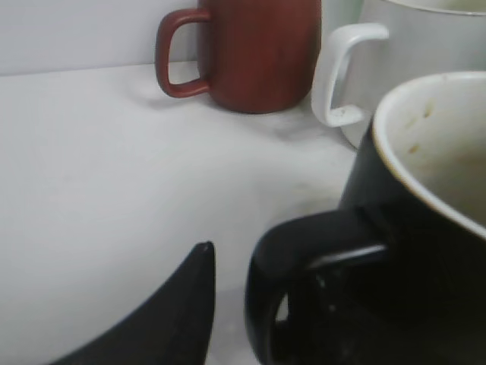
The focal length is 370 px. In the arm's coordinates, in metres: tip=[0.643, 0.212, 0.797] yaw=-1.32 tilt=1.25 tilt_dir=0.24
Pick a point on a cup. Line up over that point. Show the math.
Cup: pixel (424, 228)
Spot straight below the gripper: (247, 333)
Offset right in the picture ≈ 0.034 m
Offset up in the picture ≈ -0.017 m (as if seen from straight overhead; perspective puts the point's pixel above the landing spot)
Picture right, in the arm's axes = (cos(yaw), sin(yaw)) = (cos(-1.32), sin(-1.32)) = (0.248, -0.969)
Picture up, in the arm's axes = (-sin(yaw), cos(yaw)) = (0.969, 0.248)
Move = offset right × picture right + offset up × picture up = 0.034 × (0.248, -0.969) + (-0.017) × (0.969, 0.248) = (-0.008, -0.037) m
Goal = tip + move = (0.643, 0.212) + (-0.008, -0.037) = (0.635, 0.175) m
Distance to move = √((-0.008)² + (-0.037)²) = 0.038 m
Lined up to begin with (within 0.02 m)? 0.038 ≥ 0.02, so no
